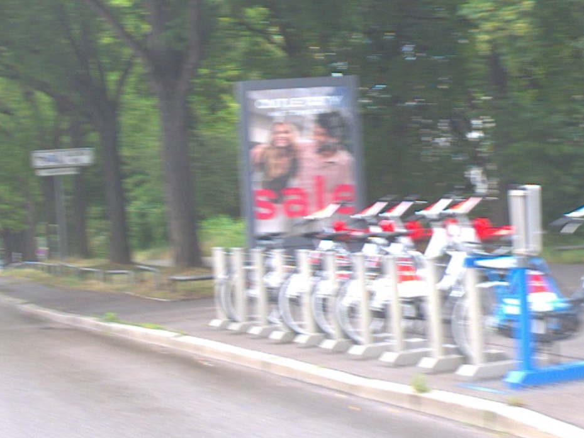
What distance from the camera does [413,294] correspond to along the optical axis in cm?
1559

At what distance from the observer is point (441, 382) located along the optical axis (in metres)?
13.8

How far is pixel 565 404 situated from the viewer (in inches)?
492

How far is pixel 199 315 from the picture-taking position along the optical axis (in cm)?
2421

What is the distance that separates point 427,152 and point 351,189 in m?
19.5

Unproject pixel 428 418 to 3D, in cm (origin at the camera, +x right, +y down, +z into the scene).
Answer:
(85, 123, 1340)

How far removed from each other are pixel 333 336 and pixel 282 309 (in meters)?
1.66

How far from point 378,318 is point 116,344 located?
6609 millimetres

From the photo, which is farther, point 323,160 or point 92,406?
point 323,160

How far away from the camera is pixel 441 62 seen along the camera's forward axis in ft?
132

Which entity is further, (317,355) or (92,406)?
(317,355)

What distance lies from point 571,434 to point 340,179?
13.6 metres

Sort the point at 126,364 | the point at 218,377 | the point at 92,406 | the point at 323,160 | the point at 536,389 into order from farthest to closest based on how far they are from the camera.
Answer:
the point at 323,160 → the point at 126,364 → the point at 218,377 → the point at 92,406 → the point at 536,389

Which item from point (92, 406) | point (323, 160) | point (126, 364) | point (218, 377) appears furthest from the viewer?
point (323, 160)

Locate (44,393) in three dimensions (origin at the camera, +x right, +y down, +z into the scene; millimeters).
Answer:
(-1883, 1317, 16480)

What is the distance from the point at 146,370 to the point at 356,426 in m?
5.25

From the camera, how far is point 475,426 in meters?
12.8

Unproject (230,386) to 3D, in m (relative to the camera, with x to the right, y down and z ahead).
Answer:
(-0.47, 1.25, 16.32)

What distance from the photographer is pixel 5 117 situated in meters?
66.9

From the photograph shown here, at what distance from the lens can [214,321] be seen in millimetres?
22570

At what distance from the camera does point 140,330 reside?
76.5ft

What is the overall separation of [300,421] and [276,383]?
246cm
